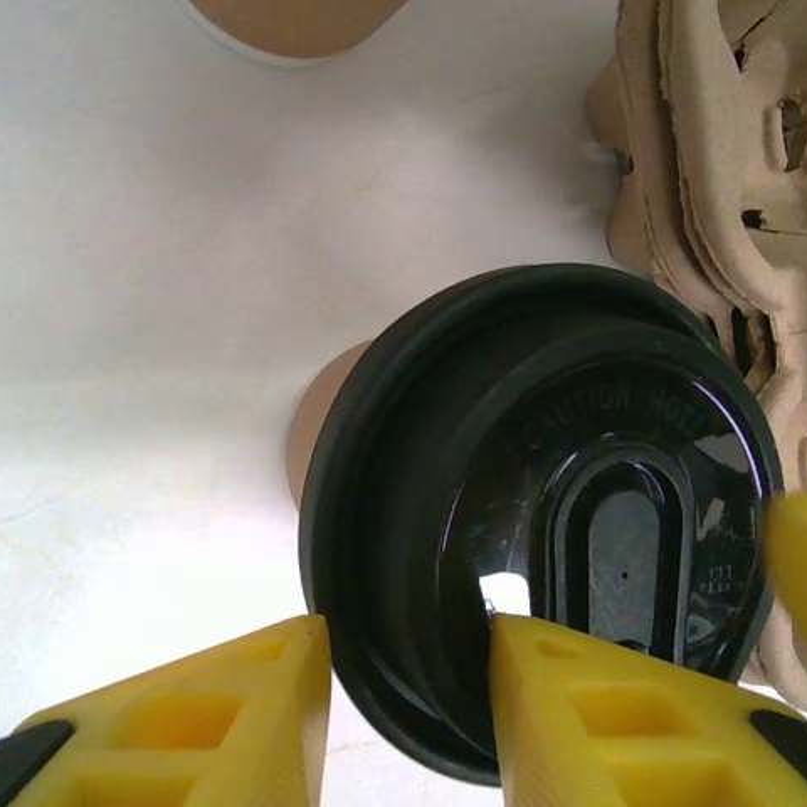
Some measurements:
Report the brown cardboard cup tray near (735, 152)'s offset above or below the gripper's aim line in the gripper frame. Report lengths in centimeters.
It's 5.9 cm up in the gripper's frame.
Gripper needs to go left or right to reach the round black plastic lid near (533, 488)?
I'm going with right.
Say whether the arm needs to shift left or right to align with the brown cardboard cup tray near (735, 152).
Looks like right.
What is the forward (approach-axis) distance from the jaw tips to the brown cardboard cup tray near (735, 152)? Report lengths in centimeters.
About 9.0 cm.
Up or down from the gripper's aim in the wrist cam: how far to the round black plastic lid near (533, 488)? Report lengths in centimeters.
Approximately 2.0 cm up.
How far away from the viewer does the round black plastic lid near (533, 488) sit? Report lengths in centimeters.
It's about 9.4 cm away.
